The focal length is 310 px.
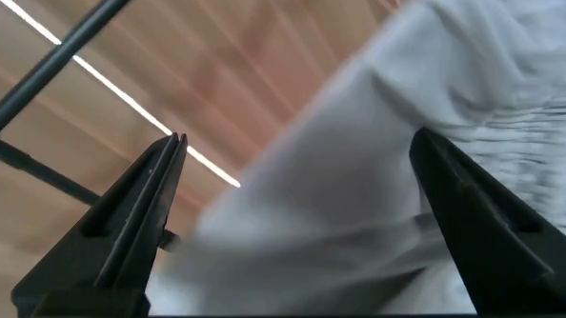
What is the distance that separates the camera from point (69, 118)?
57.0 cm

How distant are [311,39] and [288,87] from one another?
0.129 metres

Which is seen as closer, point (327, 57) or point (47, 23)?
point (47, 23)

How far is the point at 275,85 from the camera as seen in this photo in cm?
76.1

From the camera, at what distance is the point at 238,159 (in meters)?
0.786

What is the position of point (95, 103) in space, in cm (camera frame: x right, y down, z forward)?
(-35.7, -10.6, 57.5)

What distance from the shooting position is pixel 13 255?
0.613 m

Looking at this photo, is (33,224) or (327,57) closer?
(33,224)

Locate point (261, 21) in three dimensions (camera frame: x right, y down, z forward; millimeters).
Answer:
(-48, -306, 679)

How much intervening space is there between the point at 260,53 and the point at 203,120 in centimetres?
20.2

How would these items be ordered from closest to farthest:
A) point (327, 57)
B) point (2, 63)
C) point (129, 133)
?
point (2, 63)
point (129, 133)
point (327, 57)

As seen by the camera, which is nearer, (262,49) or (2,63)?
(2,63)

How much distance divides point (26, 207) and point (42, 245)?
97 millimetres

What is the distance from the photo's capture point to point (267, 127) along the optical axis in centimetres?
78.6

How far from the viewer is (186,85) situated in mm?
647

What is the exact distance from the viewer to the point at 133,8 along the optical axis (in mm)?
544

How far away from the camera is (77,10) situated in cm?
52.5

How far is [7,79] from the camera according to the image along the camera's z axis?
0.506 m

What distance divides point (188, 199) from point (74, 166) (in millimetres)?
254

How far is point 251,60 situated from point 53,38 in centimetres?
37.3

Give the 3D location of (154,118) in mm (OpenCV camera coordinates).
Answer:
(-268, -85, 638)

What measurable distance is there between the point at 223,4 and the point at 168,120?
267 millimetres

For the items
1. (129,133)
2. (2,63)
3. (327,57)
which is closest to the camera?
(2,63)
